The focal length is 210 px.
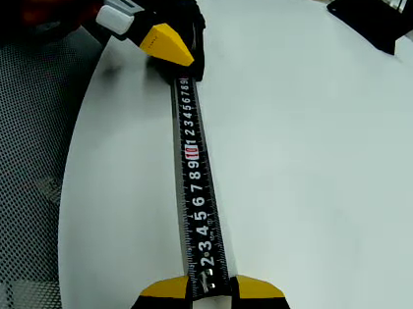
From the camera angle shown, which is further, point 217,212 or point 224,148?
point 224,148

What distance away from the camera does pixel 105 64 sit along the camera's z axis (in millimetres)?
247

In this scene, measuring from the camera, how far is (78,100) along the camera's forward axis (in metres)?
0.24

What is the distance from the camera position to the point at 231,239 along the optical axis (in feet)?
0.43

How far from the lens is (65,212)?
0.472ft

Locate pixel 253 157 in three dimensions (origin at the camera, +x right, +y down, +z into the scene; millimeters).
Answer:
(37, 2, 161)

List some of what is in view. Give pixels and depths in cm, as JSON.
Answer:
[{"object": "blade", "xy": [196, 190], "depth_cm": 13.5}]

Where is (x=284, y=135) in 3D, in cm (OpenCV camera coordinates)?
(6.7, -1.7, 17.1)

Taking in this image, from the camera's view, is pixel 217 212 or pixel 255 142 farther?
pixel 255 142

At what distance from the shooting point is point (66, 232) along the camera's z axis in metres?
0.14

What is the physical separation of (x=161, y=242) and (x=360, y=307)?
16.3cm

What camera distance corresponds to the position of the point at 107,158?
0.552 feet

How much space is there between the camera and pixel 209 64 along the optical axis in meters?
0.23

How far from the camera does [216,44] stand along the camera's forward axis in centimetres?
24.8

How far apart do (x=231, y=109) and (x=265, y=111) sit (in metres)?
0.03

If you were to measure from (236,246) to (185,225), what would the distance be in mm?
39

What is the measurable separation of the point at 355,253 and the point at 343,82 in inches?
7.94

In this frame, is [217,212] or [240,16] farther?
[240,16]
